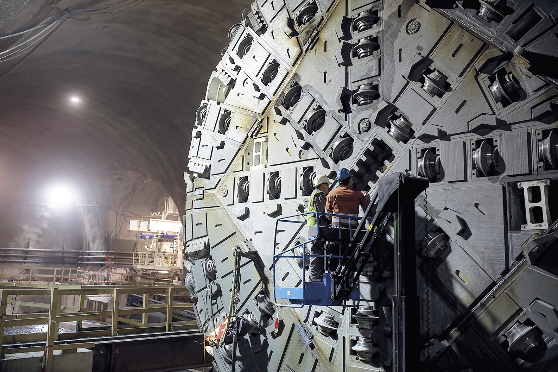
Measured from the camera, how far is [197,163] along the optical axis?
914 centimetres

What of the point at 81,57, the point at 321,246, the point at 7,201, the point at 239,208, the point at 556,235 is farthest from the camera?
the point at 7,201

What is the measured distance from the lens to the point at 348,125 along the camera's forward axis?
6.24m

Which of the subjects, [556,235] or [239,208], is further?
[239,208]

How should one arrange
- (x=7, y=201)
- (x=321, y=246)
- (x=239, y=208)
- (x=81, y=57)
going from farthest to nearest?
(x=7, y=201) → (x=81, y=57) → (x=239, y=208) → (x=321, y=246)

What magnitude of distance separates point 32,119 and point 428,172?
1993 cm

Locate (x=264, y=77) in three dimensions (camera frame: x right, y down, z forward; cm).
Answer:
(-28, -205, 787)

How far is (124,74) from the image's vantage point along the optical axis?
15336 mm

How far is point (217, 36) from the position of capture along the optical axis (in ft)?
42.8

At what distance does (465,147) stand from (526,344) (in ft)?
7.19

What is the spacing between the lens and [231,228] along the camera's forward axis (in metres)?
8.28

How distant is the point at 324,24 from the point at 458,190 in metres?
3.54

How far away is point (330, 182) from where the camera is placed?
636 centimetres

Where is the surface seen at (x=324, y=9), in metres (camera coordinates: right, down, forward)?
(0.75, -2.88, 6.80)

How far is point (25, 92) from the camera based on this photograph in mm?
15383

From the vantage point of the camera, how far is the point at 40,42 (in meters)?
10.9

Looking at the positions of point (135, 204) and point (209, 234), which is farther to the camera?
point (135, 204)

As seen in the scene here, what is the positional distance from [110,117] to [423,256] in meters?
16.1

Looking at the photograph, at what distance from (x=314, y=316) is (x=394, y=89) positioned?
3530mm

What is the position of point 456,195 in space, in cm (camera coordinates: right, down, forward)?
(211, 12, 494)

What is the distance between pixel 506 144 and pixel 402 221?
4.90ft

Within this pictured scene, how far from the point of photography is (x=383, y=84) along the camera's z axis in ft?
19.2

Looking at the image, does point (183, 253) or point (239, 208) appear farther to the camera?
point (183, 253)
